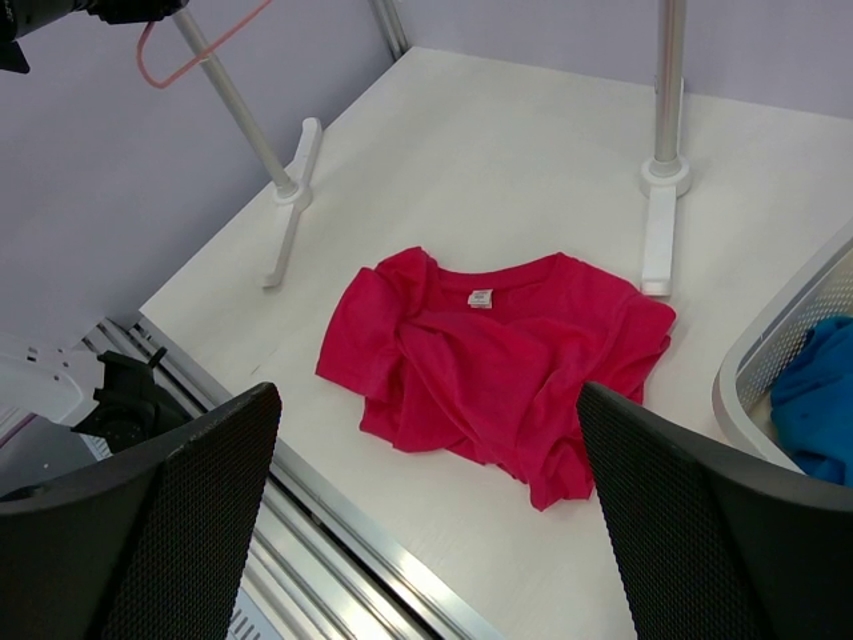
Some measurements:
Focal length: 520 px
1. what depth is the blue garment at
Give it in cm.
39.9
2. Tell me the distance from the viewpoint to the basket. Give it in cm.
36.2
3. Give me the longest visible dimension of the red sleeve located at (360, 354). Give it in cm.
13.4
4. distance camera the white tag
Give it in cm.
61.7
